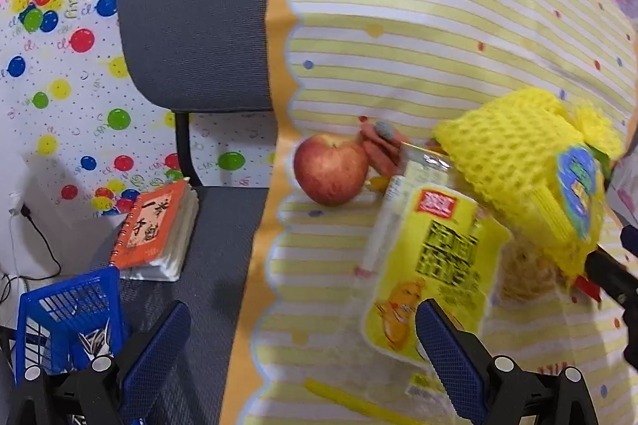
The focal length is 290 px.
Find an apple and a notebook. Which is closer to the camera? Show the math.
Apple: pixel (331, 164), depth ≈ 26.1 cm
Notebook: pixel (151, 244), depth ≈ 22.9 cm
Compare the depths: 22.9 < 26.1
Closer to the camera: notebook
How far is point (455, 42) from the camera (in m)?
0.202
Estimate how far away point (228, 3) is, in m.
0.212
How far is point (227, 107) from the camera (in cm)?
29.6
